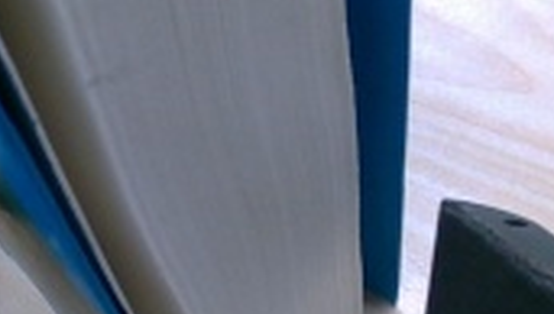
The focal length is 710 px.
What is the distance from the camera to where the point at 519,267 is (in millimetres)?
84

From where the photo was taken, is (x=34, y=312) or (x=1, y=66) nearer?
(x=1, y=66)

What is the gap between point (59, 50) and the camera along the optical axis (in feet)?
0.171

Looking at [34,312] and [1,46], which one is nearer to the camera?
[1,46]

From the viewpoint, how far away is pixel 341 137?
106 mm

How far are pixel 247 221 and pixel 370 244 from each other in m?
0.053

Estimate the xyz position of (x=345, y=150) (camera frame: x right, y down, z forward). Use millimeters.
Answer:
(10, -1, 108)

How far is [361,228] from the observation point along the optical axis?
135mm

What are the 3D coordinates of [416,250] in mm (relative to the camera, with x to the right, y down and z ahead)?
(28, 20, 153)

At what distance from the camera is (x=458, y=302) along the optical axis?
0.097 metres

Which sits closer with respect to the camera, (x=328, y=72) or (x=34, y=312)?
(x=328, y=72)

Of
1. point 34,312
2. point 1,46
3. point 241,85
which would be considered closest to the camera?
point 1,46

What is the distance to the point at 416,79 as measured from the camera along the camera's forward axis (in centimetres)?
18.7

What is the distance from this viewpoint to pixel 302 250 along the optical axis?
0.358 feet

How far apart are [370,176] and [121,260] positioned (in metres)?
0.052

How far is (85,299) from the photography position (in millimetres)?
107

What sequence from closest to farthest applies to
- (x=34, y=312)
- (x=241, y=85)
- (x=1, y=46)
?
(x=1, y=46)
(x=241, y=85)
(x=34, y=312)

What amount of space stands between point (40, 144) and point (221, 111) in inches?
1.10

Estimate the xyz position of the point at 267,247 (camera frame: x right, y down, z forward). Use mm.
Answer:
(-2, 13, 101)

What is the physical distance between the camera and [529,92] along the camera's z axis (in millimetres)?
179

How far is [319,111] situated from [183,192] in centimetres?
2.5

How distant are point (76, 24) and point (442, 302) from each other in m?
0.068

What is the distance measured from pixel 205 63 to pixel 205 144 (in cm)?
1.0
